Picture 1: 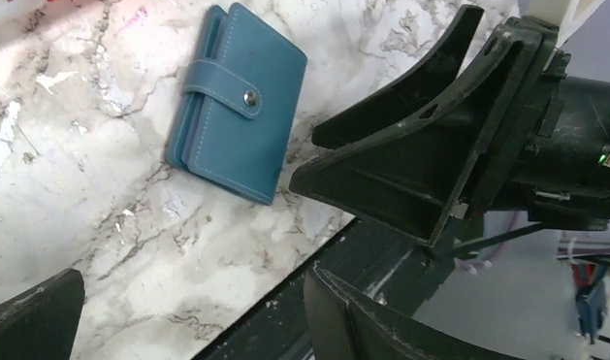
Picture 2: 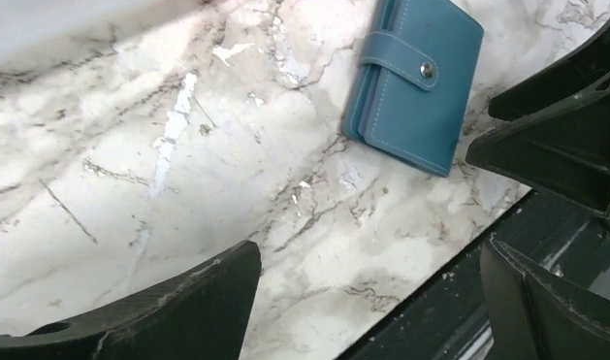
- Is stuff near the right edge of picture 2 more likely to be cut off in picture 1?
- No
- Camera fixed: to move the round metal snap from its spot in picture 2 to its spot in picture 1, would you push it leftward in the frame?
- Yes
